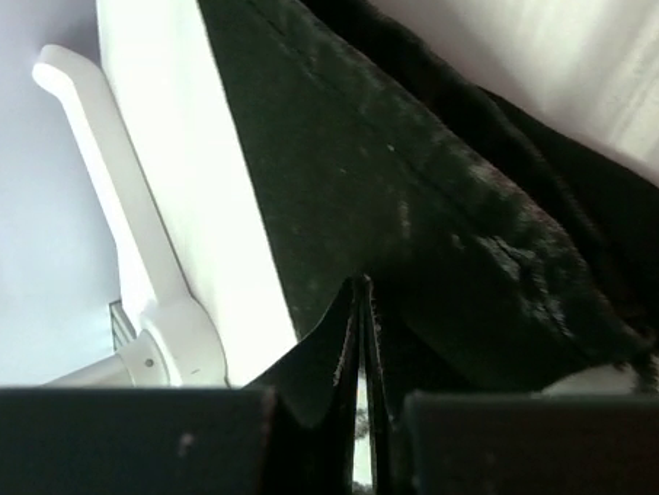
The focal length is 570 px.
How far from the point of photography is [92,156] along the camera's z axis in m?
0.338

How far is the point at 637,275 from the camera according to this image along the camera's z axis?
10.2cm

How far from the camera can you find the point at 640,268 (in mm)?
101

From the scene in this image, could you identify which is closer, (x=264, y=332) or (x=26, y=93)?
(x=264, y=332)

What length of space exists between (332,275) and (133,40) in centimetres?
18.9

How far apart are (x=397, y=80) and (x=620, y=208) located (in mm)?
58

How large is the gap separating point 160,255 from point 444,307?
0.234 meters

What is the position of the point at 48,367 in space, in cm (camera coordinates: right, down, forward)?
(-26.4, 11.3, 56.2)

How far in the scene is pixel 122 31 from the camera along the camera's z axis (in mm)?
293

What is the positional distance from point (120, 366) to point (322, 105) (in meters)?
0.228

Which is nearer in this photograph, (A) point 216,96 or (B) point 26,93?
(A) point 216,96

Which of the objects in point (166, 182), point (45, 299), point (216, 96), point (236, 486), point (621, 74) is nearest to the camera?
point (236, 486)

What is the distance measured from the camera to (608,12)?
0.318 ft

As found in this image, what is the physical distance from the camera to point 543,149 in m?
0.113

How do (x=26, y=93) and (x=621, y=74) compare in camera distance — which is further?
(x=26, y=93)

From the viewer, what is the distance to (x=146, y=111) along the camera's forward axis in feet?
0.990

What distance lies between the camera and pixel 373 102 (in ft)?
0.428

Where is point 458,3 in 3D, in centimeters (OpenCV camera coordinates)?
(2.9, -5.4, 12.2)

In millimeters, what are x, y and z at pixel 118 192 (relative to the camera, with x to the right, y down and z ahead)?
(-118, -31, 330)

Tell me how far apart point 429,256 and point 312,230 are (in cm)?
4.5

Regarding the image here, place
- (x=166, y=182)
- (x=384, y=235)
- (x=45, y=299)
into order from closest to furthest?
(x=384, y=235) < (x=166, y=182) < (x=45, y=299)

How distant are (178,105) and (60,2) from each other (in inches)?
5.17

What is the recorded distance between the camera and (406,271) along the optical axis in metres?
0.143
